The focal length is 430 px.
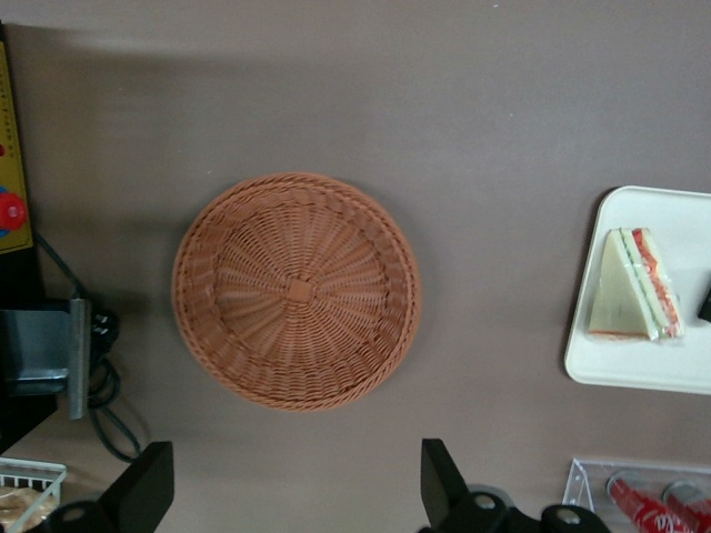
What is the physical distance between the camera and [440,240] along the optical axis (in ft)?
1.794

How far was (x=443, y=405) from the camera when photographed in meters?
0.603

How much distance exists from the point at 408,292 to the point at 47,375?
0.460 metres

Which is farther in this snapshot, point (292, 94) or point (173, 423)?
point (173, 423)

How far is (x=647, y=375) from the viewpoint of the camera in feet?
1.934

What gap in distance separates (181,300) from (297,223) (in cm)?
16.6

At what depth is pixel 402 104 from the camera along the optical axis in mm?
509

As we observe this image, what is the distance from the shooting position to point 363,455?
0.623 meters

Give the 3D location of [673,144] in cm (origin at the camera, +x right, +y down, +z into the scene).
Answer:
(38.1, -15.4, 51.8)

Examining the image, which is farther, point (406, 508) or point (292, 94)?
point (406, 508)

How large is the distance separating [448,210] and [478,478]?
1.302ft

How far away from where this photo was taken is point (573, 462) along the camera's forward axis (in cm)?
62.2

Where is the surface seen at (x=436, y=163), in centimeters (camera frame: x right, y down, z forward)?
(9.4, -13.2, 52.4)

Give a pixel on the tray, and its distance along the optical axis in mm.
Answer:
(644, 366), 586 mm

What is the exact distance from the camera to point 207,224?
19.83 inches

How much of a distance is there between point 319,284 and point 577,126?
1.207 ft

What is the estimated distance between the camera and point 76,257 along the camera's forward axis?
1.819ft

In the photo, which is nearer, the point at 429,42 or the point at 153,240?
the point at 429,42
